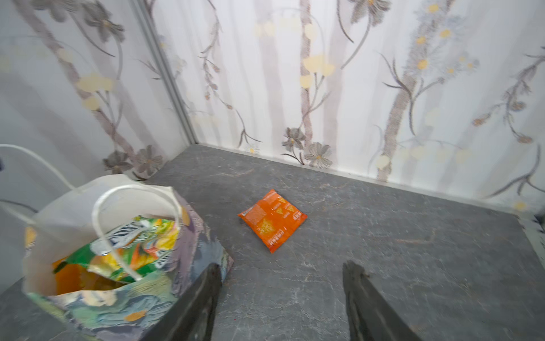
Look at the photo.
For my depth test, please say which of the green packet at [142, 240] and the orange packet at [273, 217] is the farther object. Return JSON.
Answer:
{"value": "orange packet"}
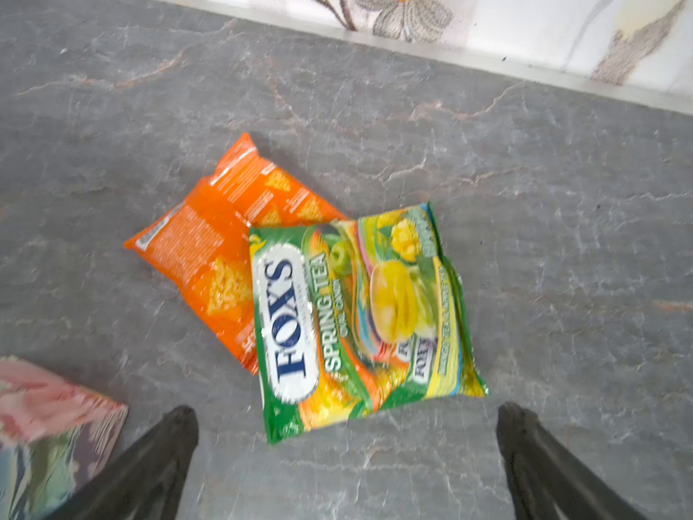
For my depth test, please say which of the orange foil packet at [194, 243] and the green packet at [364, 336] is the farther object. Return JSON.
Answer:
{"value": "orange foil packet"}
